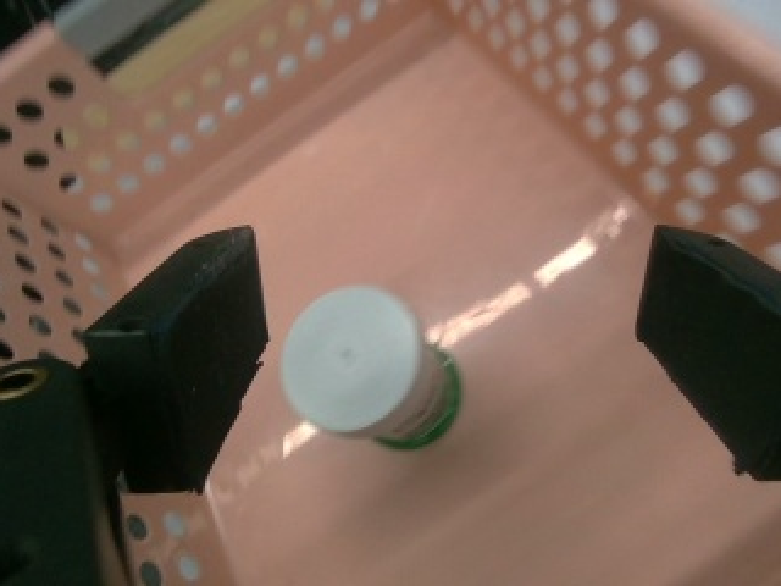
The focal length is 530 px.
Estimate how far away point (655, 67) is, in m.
0.139
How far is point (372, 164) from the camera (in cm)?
23.0
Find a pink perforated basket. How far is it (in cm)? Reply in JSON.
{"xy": [452, 147], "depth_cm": 22.1}
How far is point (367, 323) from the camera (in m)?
0.143
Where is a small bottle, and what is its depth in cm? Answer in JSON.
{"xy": [369, 382], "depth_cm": 13.8}
